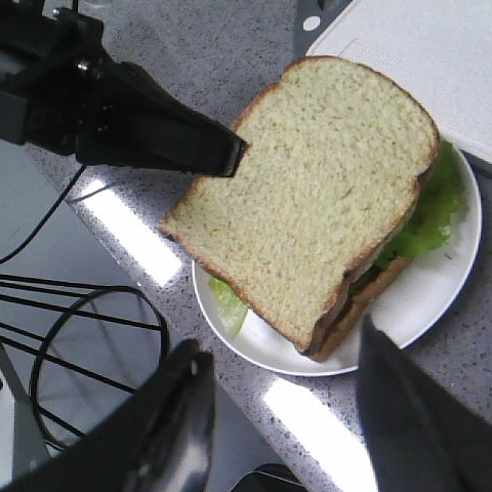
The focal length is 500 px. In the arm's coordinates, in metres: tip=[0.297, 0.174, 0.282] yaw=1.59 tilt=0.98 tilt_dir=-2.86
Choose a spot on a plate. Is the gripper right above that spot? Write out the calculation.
Plate: pixel (434, 279)
Where the gripper would land: (416, 471)
Offset right in the image ≈ 0.029 m
Offset up in the image ≈ 0.092 m
Image right, in the arm's axes = (cos(yaw), sin(yaw)) = (cos(1.59), sin(1.59)) = (-0.019, 1.000)
Image up, in the arm's axes = (-sin(yaw), cos(yaw)) = (-1.000, -0.019)
Move = offset right · image right + offset up · image up = 0.029 · (-0.019, 1.000) + 0.092 · (-1.000, -0.019) = (-0.093, 0.027) m
Goal = tip + move = (0.297, 0.174) + (-0.093, 0.027) = (0.204, 0.201) m
Distance to move = √((-0.093)² + 0.027²) = 0.097 m
Lined up (within 0.02 m)? 0.097 ≥ 0.02, so no
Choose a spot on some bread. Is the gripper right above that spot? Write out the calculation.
Bread: pixel (324, 185)
Where the gripper would land: (416, 471)
Offset right in the image ≈ -0.015 m
Offset up in the image ≈ 0.137 m
Image right, in the arm's axes = (cos(yaw), sin(yaw)) = (cos(1.59), sin(1.59)) = (-0.019, 1.000)
Image up, in the arm's axes = (-sin(yaw), cos(yaw)) = (-1.000, -0.019)
Move = offset right · image right + offset up · image up = -0.015 · (-0.019, 1.000) + 0.137 · (-1.000, -0.019) = (-0.137, -0.018) m
Goal = tip + move = (0.297, 0.174) + (-0.137, -0.018) = (0.160, 0.156) m
Distance to move = √((-0.137)² + (-0.018)²) = 0.138 m
Lined up (within 0.02 m)? 0.138 ≥ 0.02, so no
